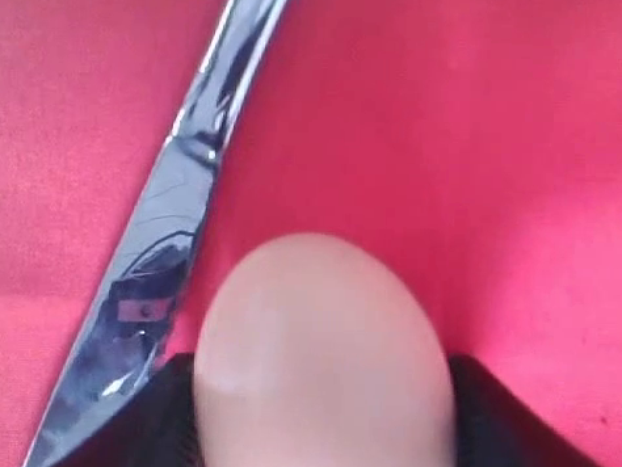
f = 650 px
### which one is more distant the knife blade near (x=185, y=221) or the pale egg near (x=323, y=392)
The knife blade is further away.

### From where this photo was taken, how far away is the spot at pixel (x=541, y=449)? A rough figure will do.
The depth is 85 mm.

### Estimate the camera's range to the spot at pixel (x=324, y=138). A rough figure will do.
Close to 117 mm.

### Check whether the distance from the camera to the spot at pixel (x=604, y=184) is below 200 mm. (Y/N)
Y

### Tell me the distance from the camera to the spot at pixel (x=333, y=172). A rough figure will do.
The spot at pixel (x=333, y=172) sits about 119 mm away.

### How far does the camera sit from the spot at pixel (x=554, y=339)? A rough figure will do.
Somewhere near 122 mm.

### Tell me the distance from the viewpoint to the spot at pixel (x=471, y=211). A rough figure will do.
About 118 mm.

